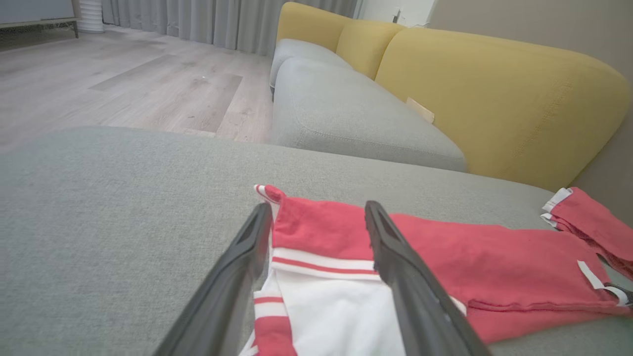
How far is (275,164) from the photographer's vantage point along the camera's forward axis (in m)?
0.341

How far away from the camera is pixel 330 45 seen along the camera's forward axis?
2518 millimetres

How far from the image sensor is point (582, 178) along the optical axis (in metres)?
0.716

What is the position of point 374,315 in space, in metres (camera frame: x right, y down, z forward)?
(0.039, 0.086, 0.162)

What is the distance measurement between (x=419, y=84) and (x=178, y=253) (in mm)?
1194

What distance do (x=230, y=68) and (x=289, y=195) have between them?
243.4 cm

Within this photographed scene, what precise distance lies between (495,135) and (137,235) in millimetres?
866

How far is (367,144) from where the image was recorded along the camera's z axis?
629mm

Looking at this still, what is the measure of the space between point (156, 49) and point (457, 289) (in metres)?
3.012

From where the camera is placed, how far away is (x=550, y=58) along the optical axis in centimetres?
60.7

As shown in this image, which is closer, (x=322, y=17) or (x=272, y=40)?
(x=322, y=17)

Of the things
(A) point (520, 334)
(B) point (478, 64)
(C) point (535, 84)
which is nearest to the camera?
(A) point (520, 334)

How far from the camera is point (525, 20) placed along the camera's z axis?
94.4 cm

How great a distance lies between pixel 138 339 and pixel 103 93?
1611 mm

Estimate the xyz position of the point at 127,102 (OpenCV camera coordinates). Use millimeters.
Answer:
(-983, -448, 1223)

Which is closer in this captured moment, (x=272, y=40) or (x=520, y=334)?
(x=520, y=334)

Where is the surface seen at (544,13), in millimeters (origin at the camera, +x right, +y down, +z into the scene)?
(882, -679, 871)

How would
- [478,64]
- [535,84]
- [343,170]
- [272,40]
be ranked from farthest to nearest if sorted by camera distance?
[272,40] > [478,64] > [535,84] > [343,170]

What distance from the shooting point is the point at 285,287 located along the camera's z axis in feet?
0.554

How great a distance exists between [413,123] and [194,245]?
2.479 feet

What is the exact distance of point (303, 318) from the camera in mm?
155

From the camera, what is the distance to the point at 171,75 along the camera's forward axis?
171.6 cm

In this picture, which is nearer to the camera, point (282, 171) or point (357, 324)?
point (357, 324)
